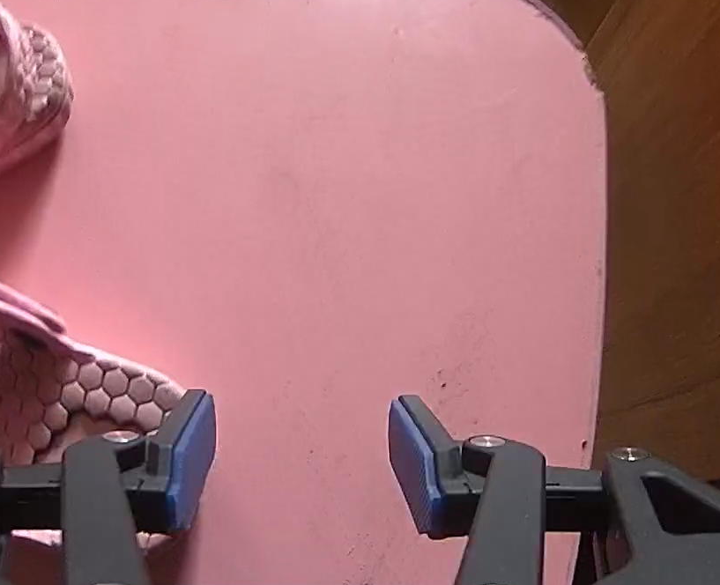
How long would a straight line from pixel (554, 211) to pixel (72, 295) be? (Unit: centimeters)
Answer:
16.7 centimeters.
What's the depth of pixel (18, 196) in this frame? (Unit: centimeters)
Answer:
20.4 centimeters.
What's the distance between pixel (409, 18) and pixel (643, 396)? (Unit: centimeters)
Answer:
18.9 centimeters.
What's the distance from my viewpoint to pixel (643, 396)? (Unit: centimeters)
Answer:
26.9 centimeters.
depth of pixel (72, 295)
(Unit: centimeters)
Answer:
19.6 centimeters.
